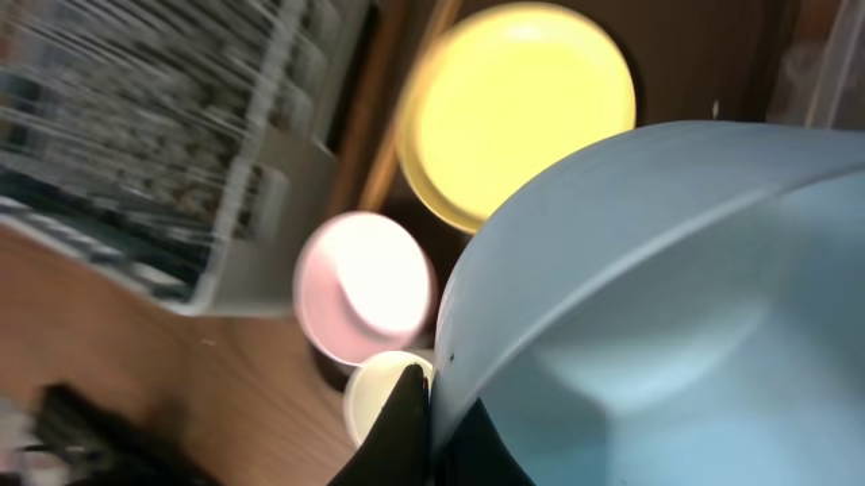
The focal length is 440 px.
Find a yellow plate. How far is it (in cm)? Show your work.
Location: (518, 93)
Opposite edges: (403, 169), (606, 35)
Span in the image = √((606 - 403)² + (169 - 35)²) = 243 px
Real span ≈ 18.6 cm
Distance from the camera = focal length · real span / span in the image = 440 · 18.6 / 243 = 33.7 cm
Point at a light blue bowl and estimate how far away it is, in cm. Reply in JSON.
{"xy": [575, 344], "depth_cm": 13.8}
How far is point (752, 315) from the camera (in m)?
0.134
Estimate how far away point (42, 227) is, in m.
0.457
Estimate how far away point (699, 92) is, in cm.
31.0
